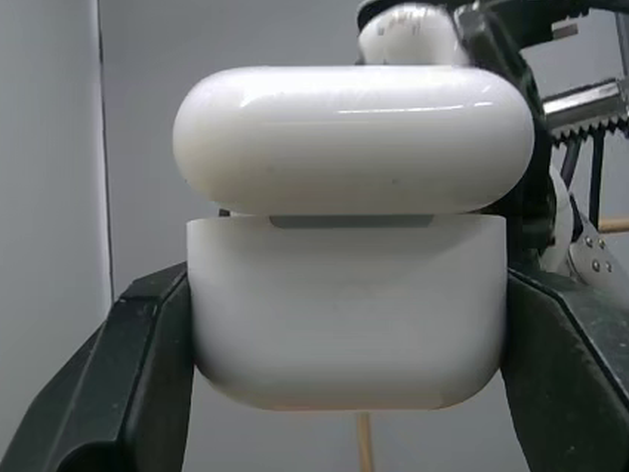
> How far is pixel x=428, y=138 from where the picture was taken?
about 7.9 centimeters
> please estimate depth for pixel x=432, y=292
about 8.8 centimeters
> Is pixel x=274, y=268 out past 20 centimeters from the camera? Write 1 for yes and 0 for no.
0
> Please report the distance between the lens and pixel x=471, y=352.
about 8.8 centimeters
